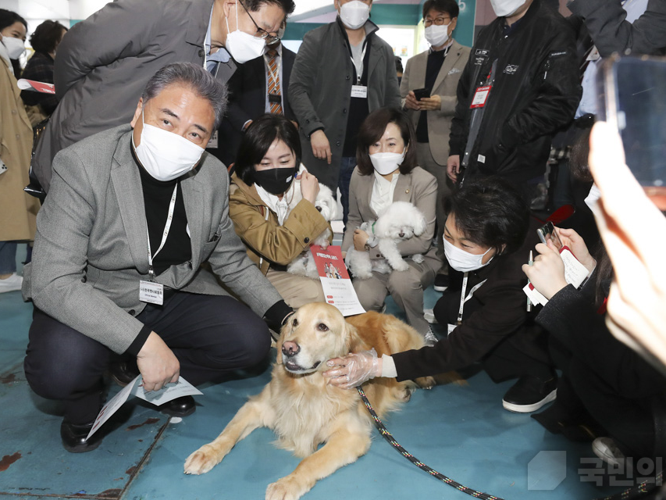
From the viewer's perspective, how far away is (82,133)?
82.5 inches

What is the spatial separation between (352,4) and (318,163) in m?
1.22

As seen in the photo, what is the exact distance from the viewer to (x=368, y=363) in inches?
78.9

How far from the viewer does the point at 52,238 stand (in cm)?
175

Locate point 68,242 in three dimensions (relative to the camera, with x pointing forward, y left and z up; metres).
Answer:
(1.77, 0.99, 0.03)

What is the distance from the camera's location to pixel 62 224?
1.76 m

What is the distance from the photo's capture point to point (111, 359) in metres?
1.98

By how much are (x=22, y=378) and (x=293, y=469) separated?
5.11 feet

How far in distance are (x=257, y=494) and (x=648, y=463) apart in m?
1.37

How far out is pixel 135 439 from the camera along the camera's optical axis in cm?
200

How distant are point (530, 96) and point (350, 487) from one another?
2.39m

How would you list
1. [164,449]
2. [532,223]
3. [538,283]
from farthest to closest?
[532,223], [164,449], [538,283]

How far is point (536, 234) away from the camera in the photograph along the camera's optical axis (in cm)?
242

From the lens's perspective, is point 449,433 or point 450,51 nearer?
point 449,433

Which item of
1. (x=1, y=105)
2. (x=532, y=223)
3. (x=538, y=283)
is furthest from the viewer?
(x=1, y=105)

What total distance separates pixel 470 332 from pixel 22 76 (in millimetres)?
4131

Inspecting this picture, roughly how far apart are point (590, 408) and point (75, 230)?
6.55ft

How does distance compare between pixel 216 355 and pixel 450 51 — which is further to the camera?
pixel 450 51

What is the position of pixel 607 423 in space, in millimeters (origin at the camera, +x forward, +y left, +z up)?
(1665, -962, -605)

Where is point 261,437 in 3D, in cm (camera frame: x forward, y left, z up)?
(210, 32, -83)

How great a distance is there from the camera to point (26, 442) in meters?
1.94

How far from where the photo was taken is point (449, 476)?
6.07 ft

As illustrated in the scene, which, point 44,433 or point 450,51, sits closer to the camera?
point 44,433
